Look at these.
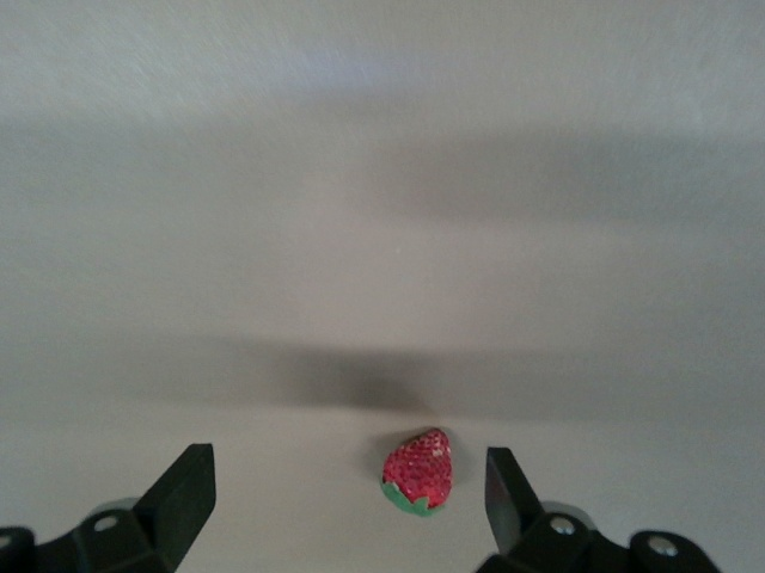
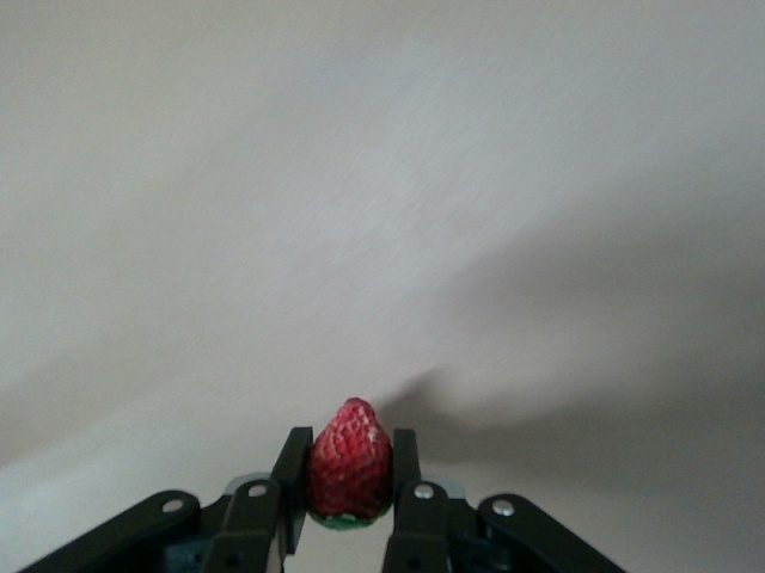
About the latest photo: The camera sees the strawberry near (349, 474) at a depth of 12.9 cm.
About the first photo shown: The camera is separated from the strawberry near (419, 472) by 19.8 cm.
